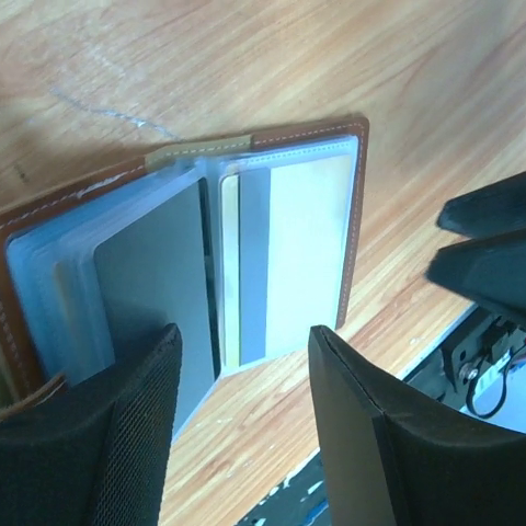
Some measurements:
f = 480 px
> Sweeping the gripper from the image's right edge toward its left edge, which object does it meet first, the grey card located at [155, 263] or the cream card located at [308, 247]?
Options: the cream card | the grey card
the cream card
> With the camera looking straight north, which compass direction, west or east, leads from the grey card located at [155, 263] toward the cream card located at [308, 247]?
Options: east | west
east
